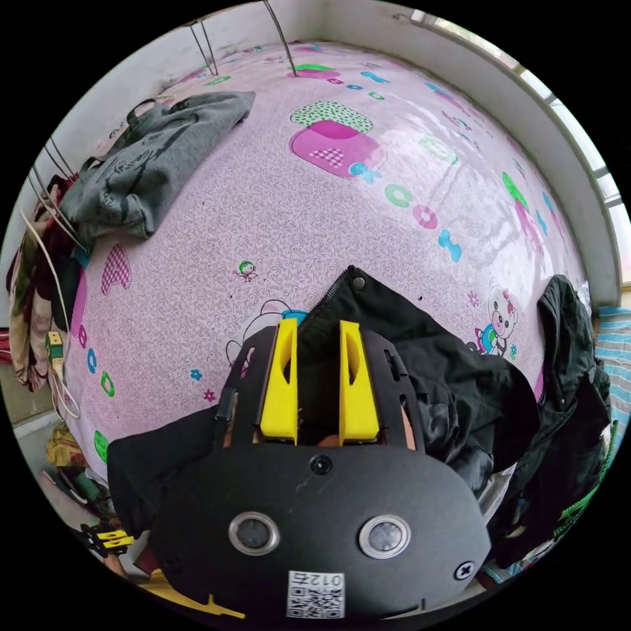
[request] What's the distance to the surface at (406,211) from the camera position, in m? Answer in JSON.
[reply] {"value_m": 0.203}
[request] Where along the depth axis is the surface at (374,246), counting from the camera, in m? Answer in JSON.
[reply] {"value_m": 0.199}
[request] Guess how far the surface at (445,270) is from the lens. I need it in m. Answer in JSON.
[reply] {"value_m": 0.204}
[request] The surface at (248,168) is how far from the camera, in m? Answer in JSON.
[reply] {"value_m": 0.191}
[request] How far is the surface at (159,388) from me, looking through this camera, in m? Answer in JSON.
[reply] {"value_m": 0.181}
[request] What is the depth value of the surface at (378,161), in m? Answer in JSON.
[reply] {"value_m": 0.203}
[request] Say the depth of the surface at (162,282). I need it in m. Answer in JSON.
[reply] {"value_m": 0.183}
